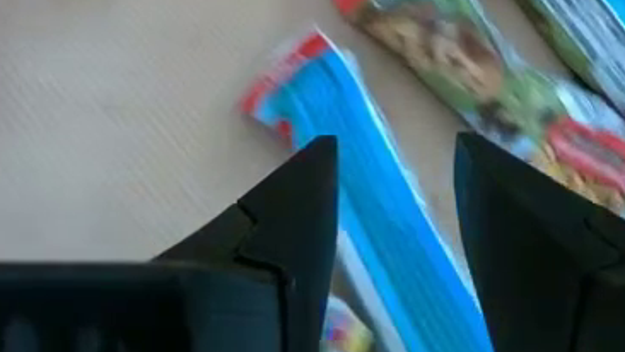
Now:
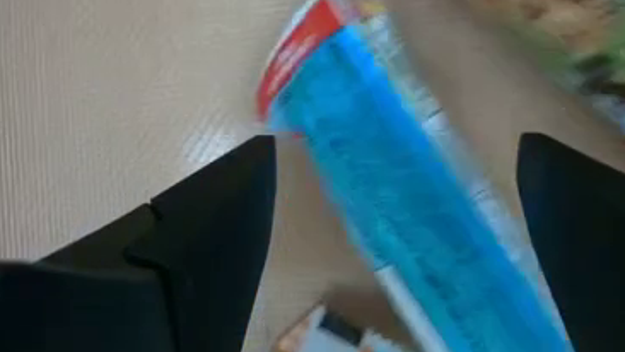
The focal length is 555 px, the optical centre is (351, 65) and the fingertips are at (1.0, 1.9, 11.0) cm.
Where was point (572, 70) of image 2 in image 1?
[476, 109]
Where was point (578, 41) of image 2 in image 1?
[482, 89]
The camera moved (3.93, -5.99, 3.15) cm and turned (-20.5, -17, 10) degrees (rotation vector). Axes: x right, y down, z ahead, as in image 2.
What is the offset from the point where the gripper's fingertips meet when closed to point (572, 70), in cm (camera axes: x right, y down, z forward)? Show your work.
Same point in image 1: (476, 109)
Lens distortion: small
Corrected for the turn = (476, 109) rotated by (20.5, 17, -10) degrees = (667, -145)
Shift in y = -145 − 70 = -215 px
Pixels from centre = -145 − 65 = -210 px
Depth = (focal length × move down − pixels from centre × move ahead) ÷ shift = (555 × (-5.99) − (-210) × 3.15) ÷ (-215) = (-3324.45 − (-661.5)) ÷ (-215) = -2662.95 ÷ (-215) = 12.4 cm
Right of the camera = (x − centre x) × depth ÷ focal length = (572 − 351) × 12.4 ÷ 555 = 4.9 cm
Down from the camera = (y − centre y) × depth ÷ focal length = (70 − 65) × 12.4 ÷ 555 = 0.1 cm
Offset = (right, down, depth) − fingertips = (4.9, 0.1, 12.4) − (1.0, 1.9, 11.0) = (3.9, -1.8, 1.4) cm
Between the fingers? no
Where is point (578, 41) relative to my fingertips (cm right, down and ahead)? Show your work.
Same point in image 1: (482, 89)
Lens distortion: small
Corrected for the turn = (482, 89) rotated by (20.5, 17, -10) degrees = (675, -172)
Shift in y = -172 − 41 = -213 px
Pixels from centre = -172 − 65 = -237 px
Depth = (focal length × move down − pixels from centre × move ahead) ÷ shift = (555 × (-5.99) − (-237) × 3.15) ÷ (-213) = (-3324.45 − (-746.55)) ÷ (-213) = -2577.9 ÷ (-213) = 12.1 cm
Right of the camera = (x − centre x) × depth ÷ focal length = (578 − 351) × 12.1 ÷ 555 = 4.9 cm
Down from the camera = (y − centre y) × depth ÷ focal length = (41 − 65) × 12.1 ÷ 555 = -0.5 cm
Offset = (right, down, depth) − fingertips = (4.9, -0.5, 12.1) − (1.0, 1.9, 11.0) = (3.9, -2.4, 1.1) cm
Between the fingers? no
